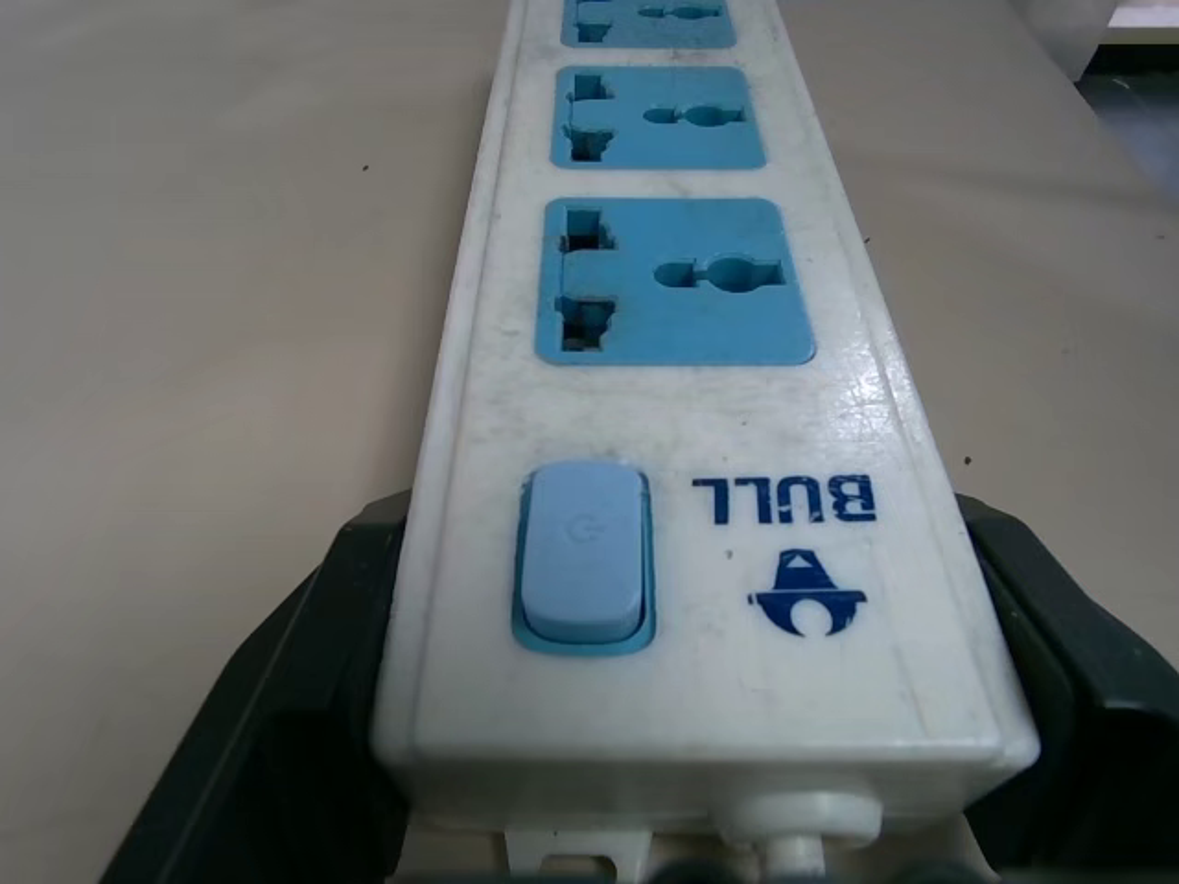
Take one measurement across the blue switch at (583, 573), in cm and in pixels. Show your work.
Real span ≈ 1.8 cm
Edge pixels: (583, 461), (583, 654)
Span in pixels = 654 - 461 = 193 px
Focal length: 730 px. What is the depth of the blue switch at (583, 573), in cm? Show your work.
Depth = focal length · real span / span in pixels = 730 · 1.8 / 193 = 6.8 cm
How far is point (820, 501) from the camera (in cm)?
7.0
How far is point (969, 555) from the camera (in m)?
0.07
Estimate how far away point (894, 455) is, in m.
0.07
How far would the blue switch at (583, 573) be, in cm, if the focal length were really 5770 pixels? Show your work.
Depth = focal length · real span / span in pixels = 5770 · 1.8 / 193 = 53.8 cm
